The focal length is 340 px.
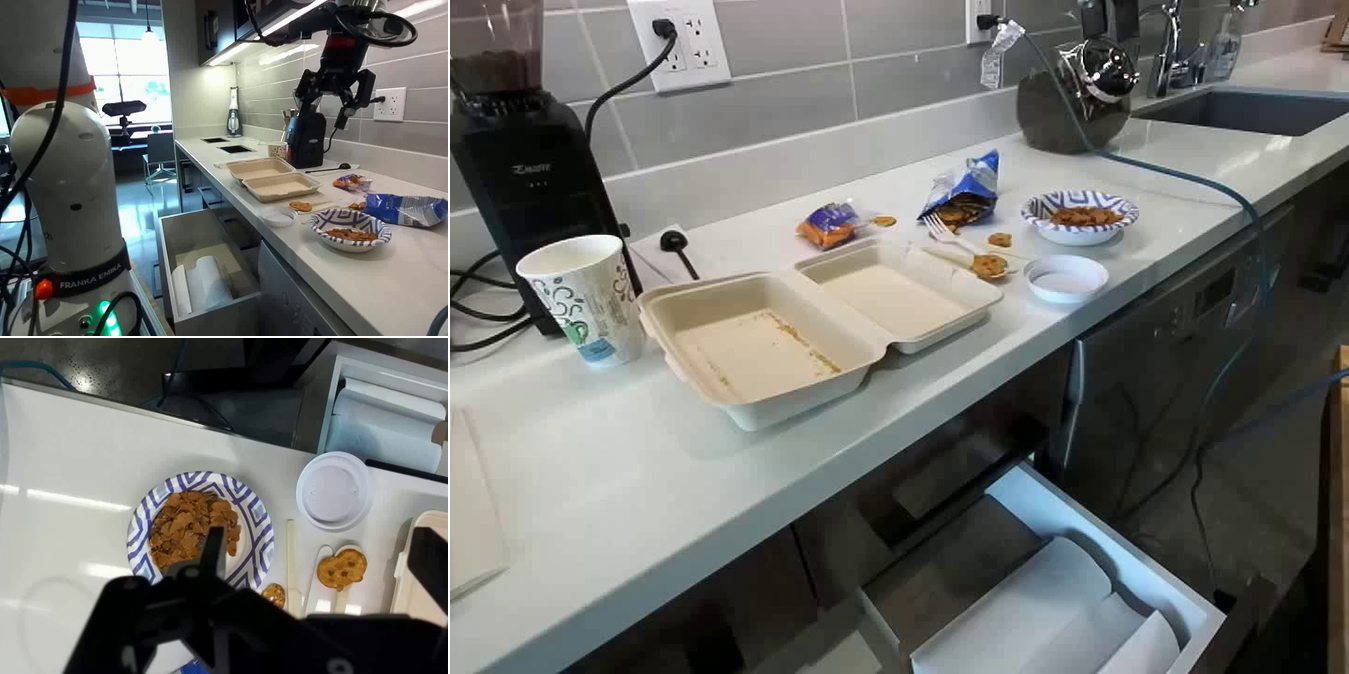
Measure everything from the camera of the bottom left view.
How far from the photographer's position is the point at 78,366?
1065 millimetres

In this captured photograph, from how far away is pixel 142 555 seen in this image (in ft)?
1.184

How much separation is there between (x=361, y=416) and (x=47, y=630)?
501 mm

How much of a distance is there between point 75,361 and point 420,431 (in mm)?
981

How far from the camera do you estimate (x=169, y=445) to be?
38.2 cm

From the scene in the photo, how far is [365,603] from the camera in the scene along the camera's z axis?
408mm

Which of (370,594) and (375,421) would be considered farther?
(375,421)

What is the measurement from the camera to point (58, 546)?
0.385 meters

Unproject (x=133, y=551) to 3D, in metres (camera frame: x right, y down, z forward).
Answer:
(-0.091, 0.047, 0.354)

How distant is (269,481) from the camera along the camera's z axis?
1.285 feet

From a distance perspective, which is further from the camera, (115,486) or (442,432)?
(442,432)

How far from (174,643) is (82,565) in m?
0.135

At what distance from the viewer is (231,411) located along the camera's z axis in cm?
102.2

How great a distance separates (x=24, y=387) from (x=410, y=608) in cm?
50.4

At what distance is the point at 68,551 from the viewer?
386 millimetres

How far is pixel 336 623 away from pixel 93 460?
0.344 meters

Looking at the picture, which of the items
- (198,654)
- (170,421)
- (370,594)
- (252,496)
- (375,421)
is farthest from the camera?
(375,421)

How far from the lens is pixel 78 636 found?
394mm

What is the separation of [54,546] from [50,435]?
11.9cm

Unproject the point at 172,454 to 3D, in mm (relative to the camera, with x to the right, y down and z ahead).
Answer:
(-56, -56, 383)

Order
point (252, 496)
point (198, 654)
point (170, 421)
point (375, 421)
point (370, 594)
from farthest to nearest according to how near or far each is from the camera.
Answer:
point (375, 421) → point (370, 594) → point (170, 421) → point (252, 496) → point (198, 654)

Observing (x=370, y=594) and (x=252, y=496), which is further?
(x=370, y=594)

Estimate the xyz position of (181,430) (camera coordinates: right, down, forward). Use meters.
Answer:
(-0.046, -0.083, 0.381)
